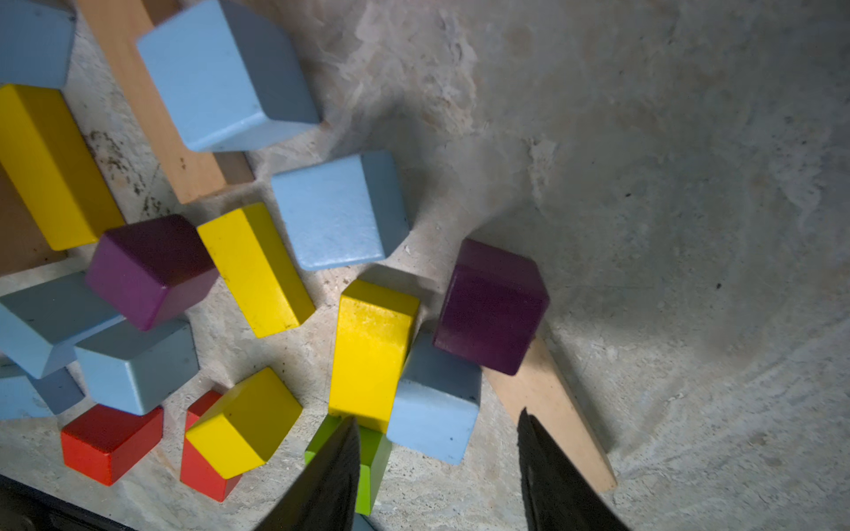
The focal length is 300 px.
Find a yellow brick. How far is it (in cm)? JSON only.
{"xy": [372, 349], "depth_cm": 12.1}
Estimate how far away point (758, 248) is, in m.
0.099
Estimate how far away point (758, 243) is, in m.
0.098
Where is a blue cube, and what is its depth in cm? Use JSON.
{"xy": [432, 404], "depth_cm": 10.6}
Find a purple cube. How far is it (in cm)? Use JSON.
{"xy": [492, 305], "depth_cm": 9.0}
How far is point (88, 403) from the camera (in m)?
0.193
